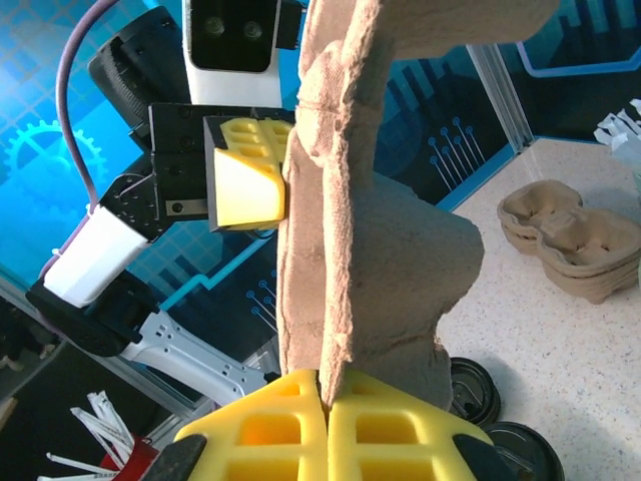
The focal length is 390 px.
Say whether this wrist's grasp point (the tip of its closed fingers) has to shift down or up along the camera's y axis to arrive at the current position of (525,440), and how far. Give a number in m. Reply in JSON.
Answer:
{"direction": "down", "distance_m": 0.142}

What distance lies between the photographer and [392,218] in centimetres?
8.0

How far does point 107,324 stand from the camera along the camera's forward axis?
0.461 m

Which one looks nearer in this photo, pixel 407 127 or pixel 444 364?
pixel 444 364

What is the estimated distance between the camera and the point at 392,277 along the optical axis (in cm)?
8.0

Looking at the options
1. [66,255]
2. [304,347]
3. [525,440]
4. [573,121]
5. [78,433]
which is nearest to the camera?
[304,347]

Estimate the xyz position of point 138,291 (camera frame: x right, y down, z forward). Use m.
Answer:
(-0.237, 0.060, 0.506)

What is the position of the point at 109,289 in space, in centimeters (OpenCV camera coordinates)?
(-26.1, 5.5, 47.9)

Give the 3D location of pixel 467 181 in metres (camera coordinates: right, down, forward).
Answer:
(0.352, -0.152, 0.948)

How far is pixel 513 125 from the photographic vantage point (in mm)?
922

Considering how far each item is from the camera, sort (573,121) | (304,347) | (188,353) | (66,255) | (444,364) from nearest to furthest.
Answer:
(444,364)
(304,347)
(66,255)
(188,353)
(573,121)

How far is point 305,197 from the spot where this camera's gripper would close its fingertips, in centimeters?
7.8

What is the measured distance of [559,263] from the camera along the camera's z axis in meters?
0.490

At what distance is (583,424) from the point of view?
440 mm

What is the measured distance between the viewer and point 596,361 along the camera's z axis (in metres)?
0.479

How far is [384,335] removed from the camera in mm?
88

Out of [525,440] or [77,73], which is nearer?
[525,440]

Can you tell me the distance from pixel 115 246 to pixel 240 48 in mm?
254

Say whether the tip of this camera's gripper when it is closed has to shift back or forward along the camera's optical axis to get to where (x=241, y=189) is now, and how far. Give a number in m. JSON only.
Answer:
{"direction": "forward", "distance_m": 0.068}

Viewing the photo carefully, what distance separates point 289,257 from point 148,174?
0.206m

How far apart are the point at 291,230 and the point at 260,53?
107mm

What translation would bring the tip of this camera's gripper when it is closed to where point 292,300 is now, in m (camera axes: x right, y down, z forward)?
(-0.013, -0.012, 0.064)

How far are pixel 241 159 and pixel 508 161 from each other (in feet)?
3.058

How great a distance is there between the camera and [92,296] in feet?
1.431

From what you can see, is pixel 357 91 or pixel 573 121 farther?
pixel 573 121

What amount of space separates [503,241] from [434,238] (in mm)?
708

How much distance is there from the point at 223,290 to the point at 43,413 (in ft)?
1.537
